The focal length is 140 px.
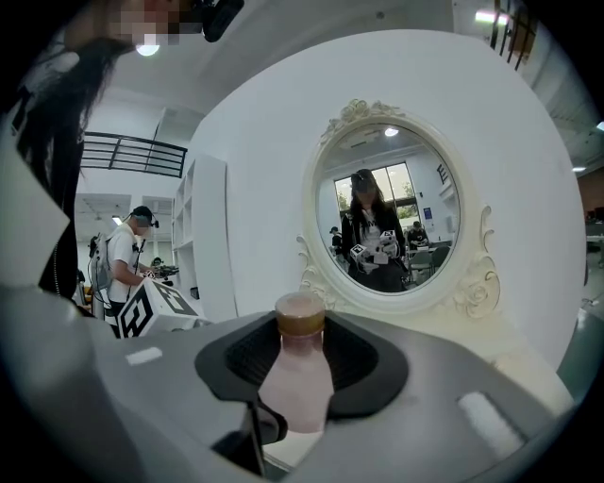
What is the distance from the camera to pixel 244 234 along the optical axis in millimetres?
843

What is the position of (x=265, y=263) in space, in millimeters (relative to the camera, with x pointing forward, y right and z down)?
(721, -187, 122)

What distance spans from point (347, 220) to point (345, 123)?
34.6 cm

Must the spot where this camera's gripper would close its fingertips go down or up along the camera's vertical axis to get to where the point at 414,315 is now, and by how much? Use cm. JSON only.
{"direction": "down", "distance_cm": 16.2}

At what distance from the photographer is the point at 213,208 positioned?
36.22 inches

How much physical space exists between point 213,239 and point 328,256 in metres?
0.81

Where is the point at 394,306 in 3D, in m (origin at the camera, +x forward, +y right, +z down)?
(0.342, 0.262, 0.188)

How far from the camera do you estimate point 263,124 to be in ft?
2.47

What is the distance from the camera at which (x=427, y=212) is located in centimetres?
33.7

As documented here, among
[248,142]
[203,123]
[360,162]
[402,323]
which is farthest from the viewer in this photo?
[203,123]

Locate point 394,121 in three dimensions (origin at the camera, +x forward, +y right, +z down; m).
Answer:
(0.325, 0.293, -0.378)

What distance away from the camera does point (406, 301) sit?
1.071 feet

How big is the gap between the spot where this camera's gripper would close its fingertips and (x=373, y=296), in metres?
0.38

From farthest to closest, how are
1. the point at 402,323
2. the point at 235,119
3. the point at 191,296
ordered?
1. the point at 191,296
2. the point at 235,119
3. the point at 402,323

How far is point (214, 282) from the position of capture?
0.85 metres

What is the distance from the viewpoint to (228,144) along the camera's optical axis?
1047 millimetres

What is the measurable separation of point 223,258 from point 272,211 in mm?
549

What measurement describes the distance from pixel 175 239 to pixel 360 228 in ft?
5.49

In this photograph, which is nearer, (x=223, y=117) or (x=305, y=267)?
(x=305, y=267)

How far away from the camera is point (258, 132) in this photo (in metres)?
0.78

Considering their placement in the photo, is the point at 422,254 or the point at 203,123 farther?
the point at 203,123

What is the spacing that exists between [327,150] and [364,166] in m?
0.15

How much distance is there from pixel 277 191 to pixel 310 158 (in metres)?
0.24

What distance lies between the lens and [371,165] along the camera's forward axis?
16.49 inches

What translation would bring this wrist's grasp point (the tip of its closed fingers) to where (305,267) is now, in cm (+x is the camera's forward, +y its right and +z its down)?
(41.5, 2.0, 4.8)

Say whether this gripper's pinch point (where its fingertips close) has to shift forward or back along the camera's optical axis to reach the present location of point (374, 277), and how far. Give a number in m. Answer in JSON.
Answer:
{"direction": "forward", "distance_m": 0.318}

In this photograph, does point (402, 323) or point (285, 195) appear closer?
point (402, 323)
